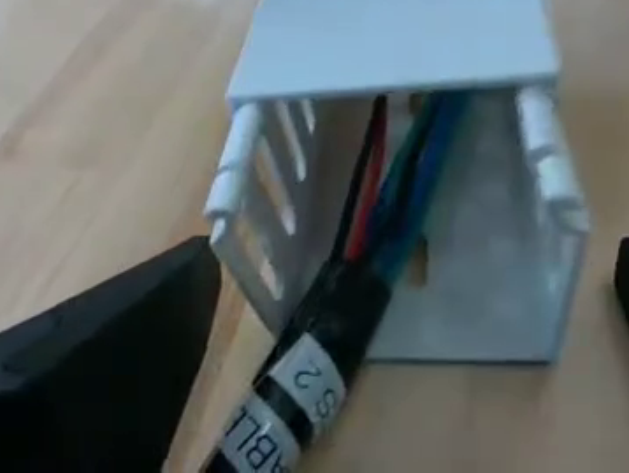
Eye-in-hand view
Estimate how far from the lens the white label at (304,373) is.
approx. 98mm

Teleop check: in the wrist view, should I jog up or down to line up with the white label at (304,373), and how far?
12mm down

